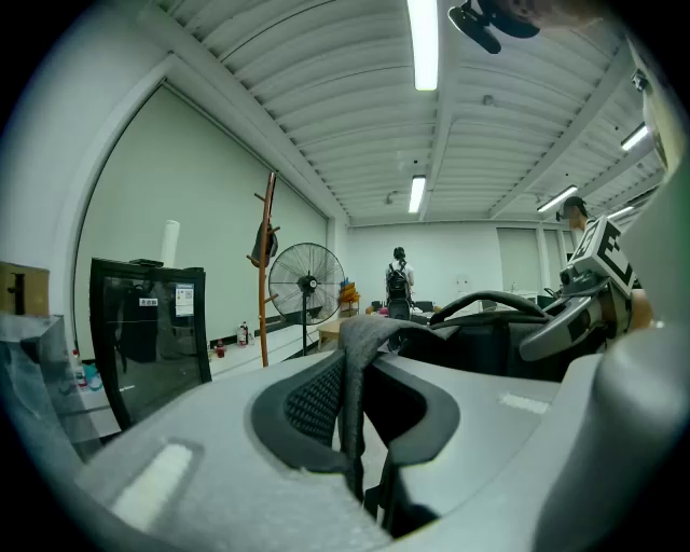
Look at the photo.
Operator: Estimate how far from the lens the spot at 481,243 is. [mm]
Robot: The depth is 3284 mm.
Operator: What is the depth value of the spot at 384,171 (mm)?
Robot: 2429 mm.
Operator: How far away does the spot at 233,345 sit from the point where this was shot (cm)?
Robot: It's 135.4 cm away.
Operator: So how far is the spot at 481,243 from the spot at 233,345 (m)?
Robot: roughly 5.027 m
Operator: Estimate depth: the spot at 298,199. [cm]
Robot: It's 254.9 cm away.
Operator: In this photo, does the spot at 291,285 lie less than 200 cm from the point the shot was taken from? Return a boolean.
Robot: true
